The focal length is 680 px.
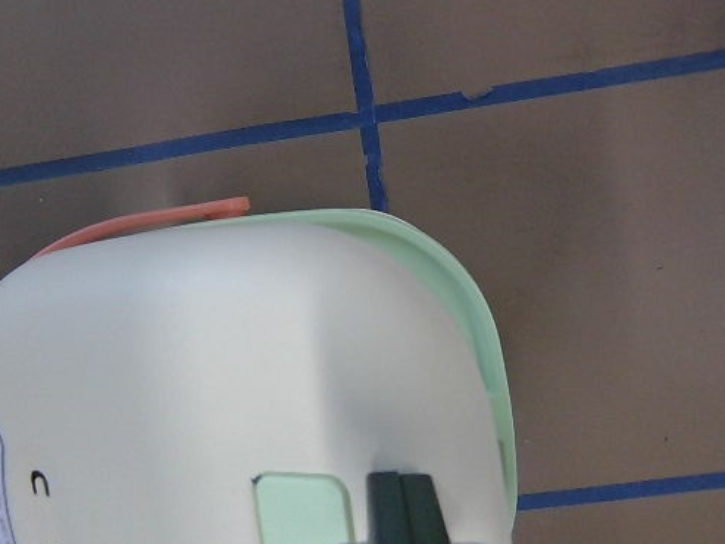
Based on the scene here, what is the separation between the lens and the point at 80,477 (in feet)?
0.711

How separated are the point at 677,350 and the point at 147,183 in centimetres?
32.4

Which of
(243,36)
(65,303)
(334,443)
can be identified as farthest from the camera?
(243,36)

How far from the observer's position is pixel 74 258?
0.751 feet

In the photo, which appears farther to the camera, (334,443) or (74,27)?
(74,27)

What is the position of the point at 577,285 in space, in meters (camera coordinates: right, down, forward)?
(0.123, 0.008, 0.393)

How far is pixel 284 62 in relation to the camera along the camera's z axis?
387mm

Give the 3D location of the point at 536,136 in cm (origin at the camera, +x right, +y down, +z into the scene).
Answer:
(9.8, -7.7, 38.3)

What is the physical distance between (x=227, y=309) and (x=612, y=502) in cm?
31.2

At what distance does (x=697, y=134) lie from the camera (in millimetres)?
378

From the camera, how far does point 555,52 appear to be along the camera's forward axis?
0.377m

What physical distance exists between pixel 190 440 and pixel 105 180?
0.822 ft

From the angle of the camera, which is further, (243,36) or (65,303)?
(243,36)

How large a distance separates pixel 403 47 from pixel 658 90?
0.143 metres

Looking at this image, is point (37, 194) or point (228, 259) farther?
point (37, 194)

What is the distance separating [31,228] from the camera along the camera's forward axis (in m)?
0.408

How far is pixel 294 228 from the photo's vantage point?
0.674 ft

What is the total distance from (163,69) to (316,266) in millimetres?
252

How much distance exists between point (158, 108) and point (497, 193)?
0.203 m

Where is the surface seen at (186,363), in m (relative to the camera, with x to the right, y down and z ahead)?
(-0.051, 0.027, 0.197)

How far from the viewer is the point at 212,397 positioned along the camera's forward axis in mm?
194

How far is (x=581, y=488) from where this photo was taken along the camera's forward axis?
0.407 meters

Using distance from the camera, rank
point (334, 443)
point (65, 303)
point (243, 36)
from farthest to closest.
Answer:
point (243, 36), point (65, 303), point (334, 443)
